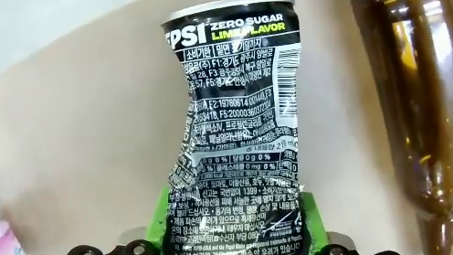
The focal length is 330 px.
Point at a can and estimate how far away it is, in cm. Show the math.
Pixel: (235, 214)
Opposite edges: (183, 140), (297, 136)
Size in pixels = √((297 − 183)² + (140 − 136)²) = 114 px
Physical size ≈ 4.2 cm
Distance = focal length × physical size ÷ size in pixels = 330 × 4.2 ÷ 114 = 12.2 cm
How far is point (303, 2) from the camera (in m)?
0.15
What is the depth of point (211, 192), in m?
0.12
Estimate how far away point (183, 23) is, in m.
0.11
